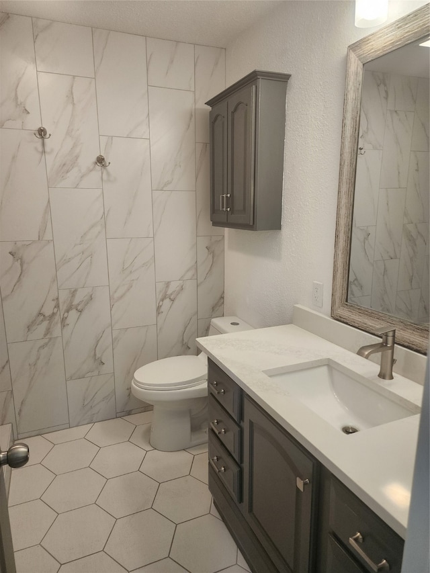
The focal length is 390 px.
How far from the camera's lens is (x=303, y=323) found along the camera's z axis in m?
1.91

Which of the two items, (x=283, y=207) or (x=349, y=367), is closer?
(x=349, y=367)

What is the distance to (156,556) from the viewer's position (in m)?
1.64

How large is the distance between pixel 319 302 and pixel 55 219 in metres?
1.59

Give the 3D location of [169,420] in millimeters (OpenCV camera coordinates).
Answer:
(-269, 794, 2311)

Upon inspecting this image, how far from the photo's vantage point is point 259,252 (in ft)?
7.64

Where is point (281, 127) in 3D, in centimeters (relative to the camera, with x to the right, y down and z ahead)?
(33, -79, 195)

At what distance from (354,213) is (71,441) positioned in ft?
6.93

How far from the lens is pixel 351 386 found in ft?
4.67

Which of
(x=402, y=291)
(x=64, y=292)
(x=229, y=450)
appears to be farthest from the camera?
(x=64, y=292)

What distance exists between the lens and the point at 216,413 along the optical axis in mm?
1725

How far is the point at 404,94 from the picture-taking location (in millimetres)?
1308

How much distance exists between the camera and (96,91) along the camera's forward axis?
2283mm

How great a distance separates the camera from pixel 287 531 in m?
1.22

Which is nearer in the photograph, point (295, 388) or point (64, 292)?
point (295, 388)

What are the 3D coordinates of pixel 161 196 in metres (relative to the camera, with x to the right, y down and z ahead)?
(-0.35, -0.59, 2.54)

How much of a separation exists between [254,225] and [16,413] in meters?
1.86

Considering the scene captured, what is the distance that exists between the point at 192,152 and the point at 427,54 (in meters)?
1.59

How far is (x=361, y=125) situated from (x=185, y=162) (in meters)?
1.32

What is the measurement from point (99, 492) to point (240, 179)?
1783 millimetres

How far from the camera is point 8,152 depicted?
2164 millimetres

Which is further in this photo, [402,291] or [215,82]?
[215,82]

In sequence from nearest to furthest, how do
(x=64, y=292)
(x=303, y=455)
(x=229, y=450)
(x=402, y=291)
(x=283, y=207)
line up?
(x=303, y=455) → (x=402, y=291) → (x=229, y=450) → (x=283, y=207) → (x=64, y=292)
